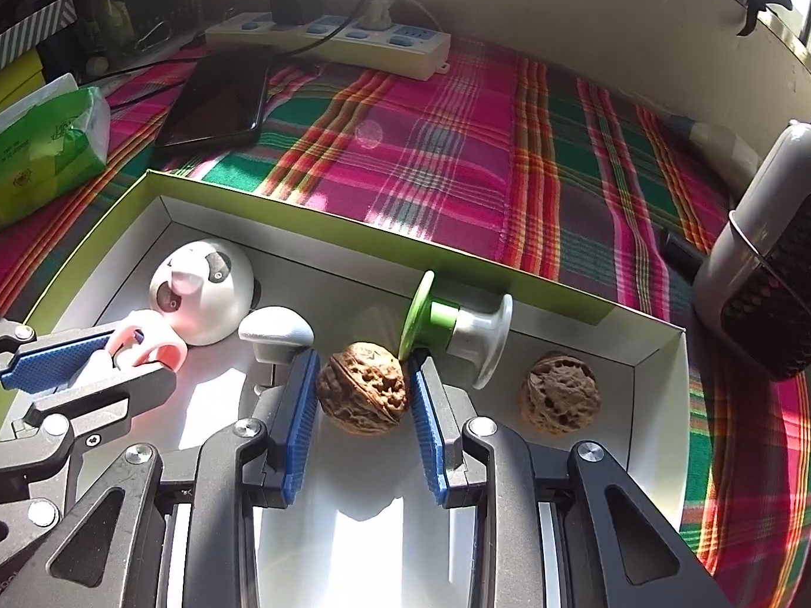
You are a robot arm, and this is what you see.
Question: If the frame stays fixed, which way must the picture move to put the pink clip in the centre, right or left?
1) right 2) left
Answer: 1)

Question: On a centred gripper, which side is a bumper pad against the pink clip least needed, right or left?
1) left 2) right
Answer: 2)

